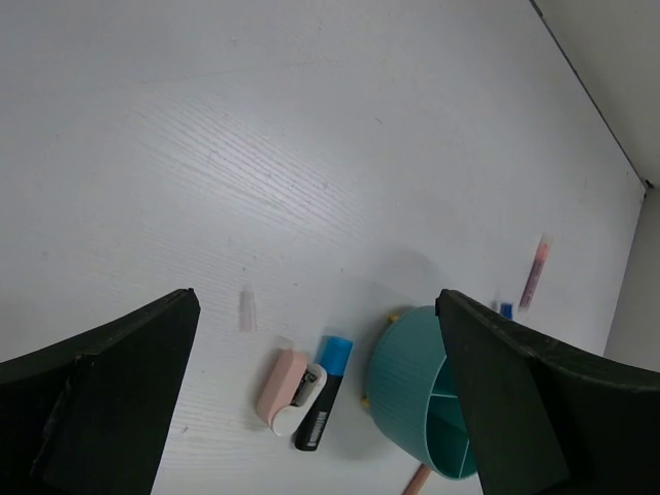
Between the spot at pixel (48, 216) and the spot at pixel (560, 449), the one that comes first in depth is the spot at pixel (560, 449).
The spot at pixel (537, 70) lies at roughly 54.2 cm from the camera.
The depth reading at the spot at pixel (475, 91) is 46.8 cm.
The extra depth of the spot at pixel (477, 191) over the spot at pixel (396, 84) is 9.5 cm.
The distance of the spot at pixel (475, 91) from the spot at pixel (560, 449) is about 47.3 cm.
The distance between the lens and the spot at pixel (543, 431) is 7.7 cm.
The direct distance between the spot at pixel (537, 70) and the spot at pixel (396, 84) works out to 27.3 cm.
